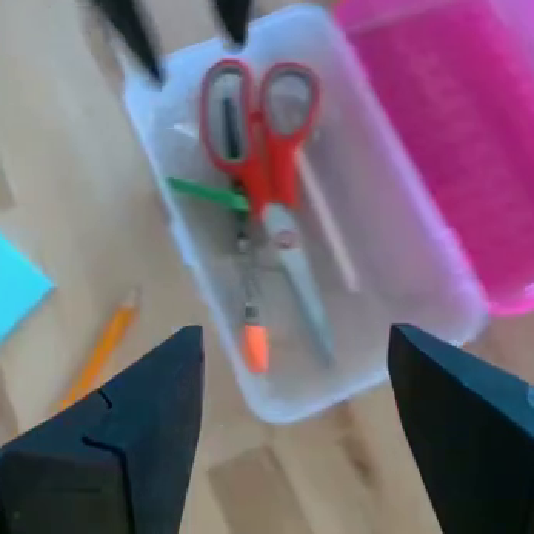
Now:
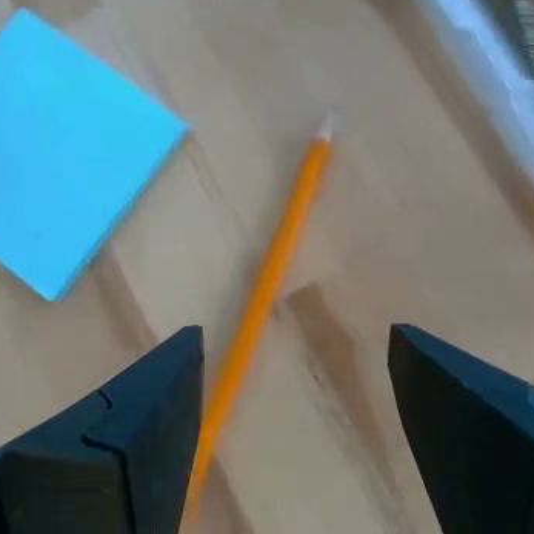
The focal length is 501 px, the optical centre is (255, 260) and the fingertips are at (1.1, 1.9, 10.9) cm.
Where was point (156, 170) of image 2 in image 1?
[31, 309]
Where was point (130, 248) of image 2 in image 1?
[7, 357]
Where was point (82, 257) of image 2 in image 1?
out of view
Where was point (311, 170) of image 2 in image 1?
[117, 320]
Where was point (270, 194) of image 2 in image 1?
[94, 333]
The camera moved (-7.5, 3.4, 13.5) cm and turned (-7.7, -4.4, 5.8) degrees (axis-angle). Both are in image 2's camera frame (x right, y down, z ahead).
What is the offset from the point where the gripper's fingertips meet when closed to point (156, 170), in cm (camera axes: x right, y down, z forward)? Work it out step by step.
Same point in image 1: (31, 309)
Lens distortion: small
Without the rotation = (31, 309) rotated by (7.7, 4.4, -5.8) degrees = (79, 261)
Parallax in y = 261 - 170 = 91 px
Pixels from centre = 261 - 260 = 1 px
Depth = (focal length * move down - pixels from centre * move ahead) / parallax = (501 * 3.4 - 1 * 13.5) / 91 = (1703.4 - 13.5) / 91 = 1689.9 / 91 = 18.6 cm
Right of the camera = (x - centre x) * depth / focal length = (156 - 255) * 18.6 / 501 = -3.7 cm
Down from the camera = (y - centre y) * depth / focal length = (170 - 260) * 18.6 / 501 = -3.3 cm
From the fingertips = (right, down, depth) - fingertips = (-3.7, -3.3, 18.6) - (1.1, 1.9, 10.9) = (-4.8, -5.2, 7.7) cm
Between the fingers? no
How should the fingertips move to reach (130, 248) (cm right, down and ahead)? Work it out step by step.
Same point in image 1: (7, 357)
Lens distortion: small
Without the rotation = (7, 357) rotated by (7.7, 4.4, -5.8) degrees = (64, 308)
Parallax in x = 64 - 130 = -66 px
Pixels from centre = 64 - 255 = -191 px
Depth = (focal length * move right - pixels from centre * move ahead) / parallax = (501 * (-7.5) - (-191) * 13.5) / (-66) = (-3757.5 - (-2578.5)) / (-66) = -1179 / (-66) = 17.9 cm
Right of the camera = (x - centre x) * depth / focal length = (130 - 255) * 17.9 / 501 = -4.5 cm
Down from the camera = (y - centre y) * depth / focal length = (248 - 260) * 17.9 / 501 = -0.4 cm
From the fingertips = (right, down, depth) - fingertips = (-4.5, -0.4, 17.9) - (1.1, 1.9, 10.9) = (-5.6, -2.3, 7.0) cm
Between the fingers? no
